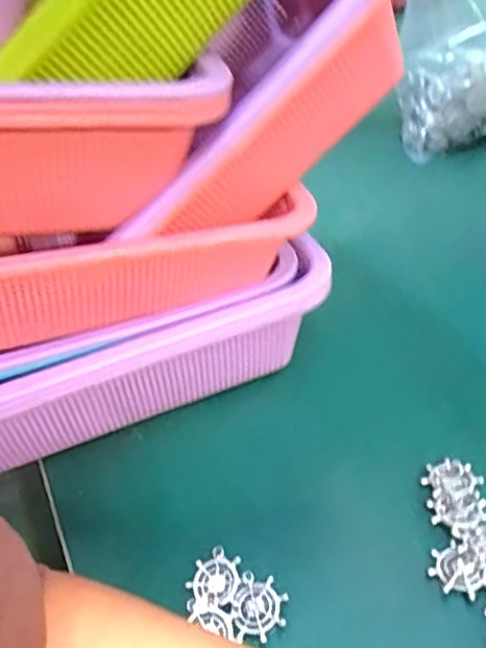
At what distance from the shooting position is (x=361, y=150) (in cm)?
75.1

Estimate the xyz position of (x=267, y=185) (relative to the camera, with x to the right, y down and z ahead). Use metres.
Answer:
(0.015, -0.083, 0.376)

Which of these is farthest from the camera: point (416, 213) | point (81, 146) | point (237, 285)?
point (416, 213)

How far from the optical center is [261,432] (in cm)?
42.2

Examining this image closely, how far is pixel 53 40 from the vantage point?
0.276 metres

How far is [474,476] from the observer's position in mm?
374

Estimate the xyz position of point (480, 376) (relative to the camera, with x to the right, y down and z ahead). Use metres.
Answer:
(0.169, 0.037, 0.448)

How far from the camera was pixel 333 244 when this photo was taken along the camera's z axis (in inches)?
22.91

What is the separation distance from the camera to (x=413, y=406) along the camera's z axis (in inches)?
16.82

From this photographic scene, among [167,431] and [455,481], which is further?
[167,431]

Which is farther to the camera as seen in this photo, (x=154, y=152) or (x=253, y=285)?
(x=253, y=285)

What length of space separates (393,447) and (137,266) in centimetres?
19.7

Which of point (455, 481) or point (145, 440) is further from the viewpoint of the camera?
point (145, 440)

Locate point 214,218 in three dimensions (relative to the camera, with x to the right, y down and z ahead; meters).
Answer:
(-0.017, -0.061, 0.362)

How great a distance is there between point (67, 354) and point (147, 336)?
0.048m

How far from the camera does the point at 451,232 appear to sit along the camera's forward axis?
61.6cm

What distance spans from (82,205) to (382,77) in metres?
0.190

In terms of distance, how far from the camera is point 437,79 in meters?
0.709

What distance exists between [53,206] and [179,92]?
91 millimetres

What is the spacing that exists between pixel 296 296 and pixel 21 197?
0.566ft

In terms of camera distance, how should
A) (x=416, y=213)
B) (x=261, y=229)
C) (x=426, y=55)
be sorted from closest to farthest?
1. (x=261, y=229)
2. (x=416, y=213)
3. (x=426, y=55)

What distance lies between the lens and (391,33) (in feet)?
1.151

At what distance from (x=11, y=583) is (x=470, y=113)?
0.658 m
